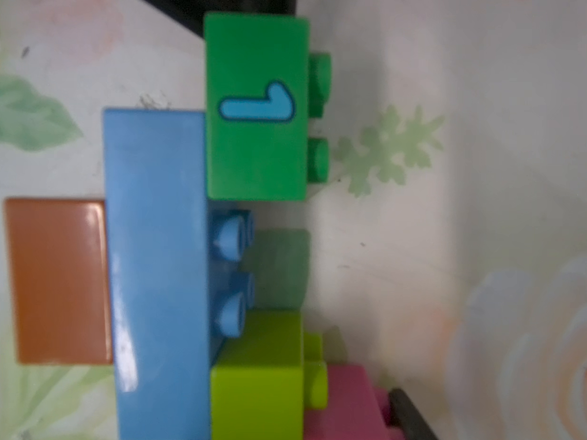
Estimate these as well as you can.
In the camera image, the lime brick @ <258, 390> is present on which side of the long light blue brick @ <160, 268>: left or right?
Right.
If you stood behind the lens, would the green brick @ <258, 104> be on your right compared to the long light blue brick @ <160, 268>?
Yes.
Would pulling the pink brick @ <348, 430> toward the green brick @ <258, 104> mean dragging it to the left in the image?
Yes.
